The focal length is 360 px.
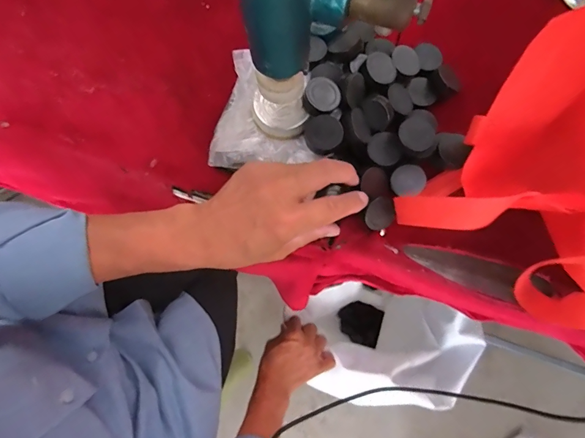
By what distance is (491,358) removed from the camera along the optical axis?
997 mm

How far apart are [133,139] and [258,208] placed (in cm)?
18.4

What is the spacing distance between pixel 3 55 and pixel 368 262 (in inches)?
18.46

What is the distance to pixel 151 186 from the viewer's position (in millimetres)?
375

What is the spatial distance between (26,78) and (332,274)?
404 mm

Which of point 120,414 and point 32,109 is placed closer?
point 120,414

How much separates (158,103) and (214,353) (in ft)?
1.017

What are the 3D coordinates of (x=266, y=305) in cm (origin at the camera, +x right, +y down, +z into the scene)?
(-7.5, 25.1, 104.7)

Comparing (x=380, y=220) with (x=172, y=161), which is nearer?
(x=380, y=220)

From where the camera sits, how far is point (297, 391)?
3.201ft

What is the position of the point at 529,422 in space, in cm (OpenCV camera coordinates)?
(61.9, 53.3, 94.7)

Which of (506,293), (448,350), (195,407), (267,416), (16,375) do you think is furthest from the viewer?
(448,350)

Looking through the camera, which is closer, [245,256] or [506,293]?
[245,256]

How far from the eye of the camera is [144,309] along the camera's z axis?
45.0 cm

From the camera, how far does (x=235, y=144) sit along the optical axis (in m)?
0.333

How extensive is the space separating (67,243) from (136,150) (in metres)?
0.124

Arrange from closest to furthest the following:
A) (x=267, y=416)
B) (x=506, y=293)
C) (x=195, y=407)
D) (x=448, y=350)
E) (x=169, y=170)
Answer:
(x=506, y=293) → (x=169, y=170) → (x=195, y=407) → (x=267, y=416) → (x=448, y=350)

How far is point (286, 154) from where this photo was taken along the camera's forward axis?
338mm

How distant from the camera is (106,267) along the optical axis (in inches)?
11.48

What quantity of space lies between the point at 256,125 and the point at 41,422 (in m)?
0.301

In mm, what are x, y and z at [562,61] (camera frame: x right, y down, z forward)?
(199, -116, 266)

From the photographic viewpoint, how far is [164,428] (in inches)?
15.49

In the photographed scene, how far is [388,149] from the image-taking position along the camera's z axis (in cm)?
34.0
